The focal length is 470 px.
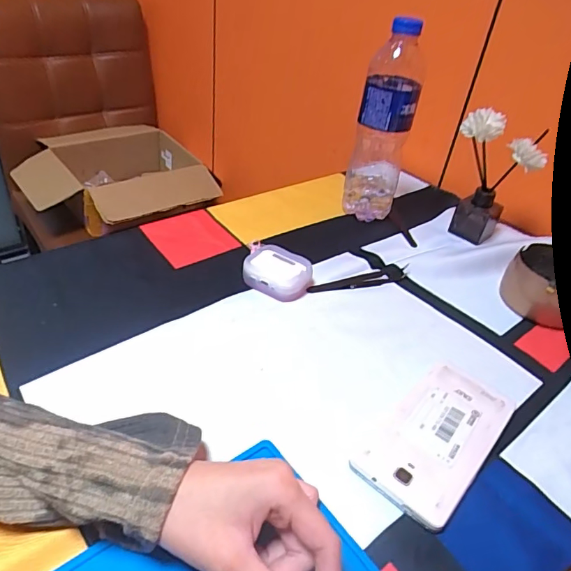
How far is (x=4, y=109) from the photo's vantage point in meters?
1.157

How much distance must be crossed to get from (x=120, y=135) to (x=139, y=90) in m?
0.134

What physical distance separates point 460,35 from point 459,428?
1.572 feet

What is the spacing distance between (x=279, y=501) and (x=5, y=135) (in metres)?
1.221

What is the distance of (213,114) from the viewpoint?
2.649m

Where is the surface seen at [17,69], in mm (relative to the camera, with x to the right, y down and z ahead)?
(-615, -496, 1085)

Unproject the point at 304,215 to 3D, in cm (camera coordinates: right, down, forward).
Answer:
(2.5, -9.2, 62.1)

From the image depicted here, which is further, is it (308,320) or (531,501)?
(308,320)

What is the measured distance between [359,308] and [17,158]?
101.1 cm

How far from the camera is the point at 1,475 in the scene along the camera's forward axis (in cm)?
26.7

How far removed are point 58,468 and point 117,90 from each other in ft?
3.892

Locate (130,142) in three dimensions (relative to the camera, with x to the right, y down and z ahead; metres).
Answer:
(-0.399, -0.367, 1.215)

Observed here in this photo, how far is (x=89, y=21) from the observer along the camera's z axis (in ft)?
3.678

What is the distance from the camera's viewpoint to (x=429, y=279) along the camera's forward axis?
20.35 inches

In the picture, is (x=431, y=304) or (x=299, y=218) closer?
(x=431, y=304)

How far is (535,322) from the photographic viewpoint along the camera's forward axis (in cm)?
47.9

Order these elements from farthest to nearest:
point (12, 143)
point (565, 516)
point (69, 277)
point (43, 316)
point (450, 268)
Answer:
point (12, 143) → point (450, 268) → point (69, 277) → point (43, 316) → point (565, 516)

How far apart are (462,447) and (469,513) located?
4.4cm

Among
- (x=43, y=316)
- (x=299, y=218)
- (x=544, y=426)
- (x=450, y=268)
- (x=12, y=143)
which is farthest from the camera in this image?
(x=12, y=143)

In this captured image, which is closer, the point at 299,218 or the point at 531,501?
the point at 531,501

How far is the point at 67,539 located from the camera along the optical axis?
0.891 ft

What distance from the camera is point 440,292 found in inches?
19.98

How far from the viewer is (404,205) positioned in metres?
0.677
